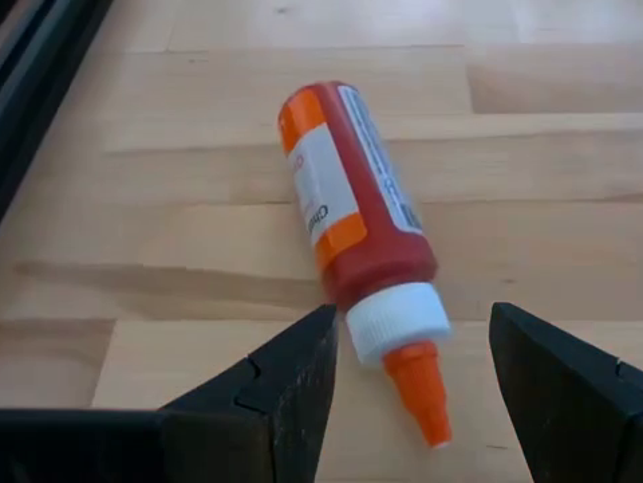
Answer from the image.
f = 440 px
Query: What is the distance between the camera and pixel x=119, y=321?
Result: around 15 centimeters
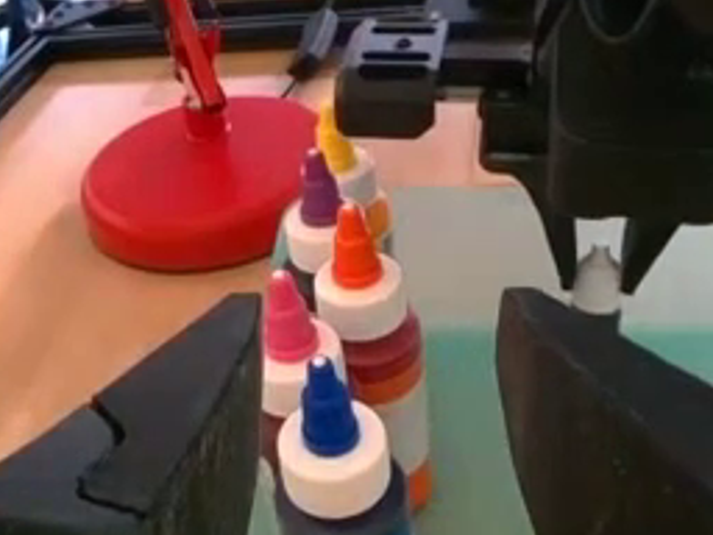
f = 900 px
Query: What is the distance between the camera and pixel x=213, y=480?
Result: around 7 centimeters
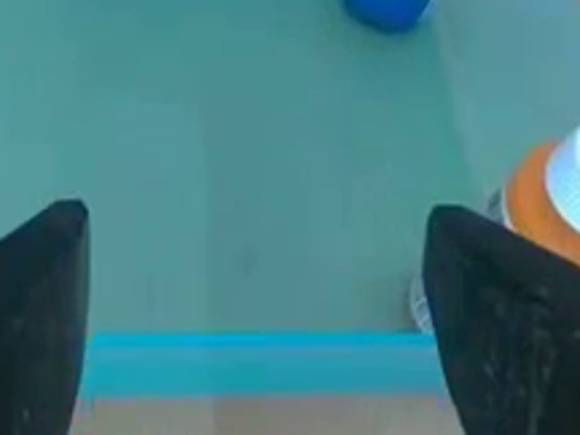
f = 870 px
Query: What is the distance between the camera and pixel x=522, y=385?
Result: around 9 centimeters
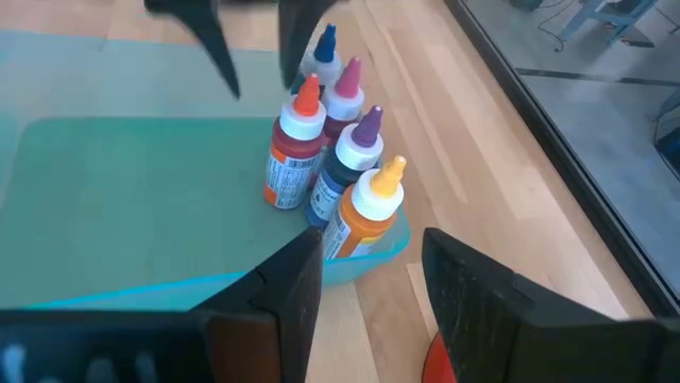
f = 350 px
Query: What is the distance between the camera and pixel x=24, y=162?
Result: around 24 centimeters
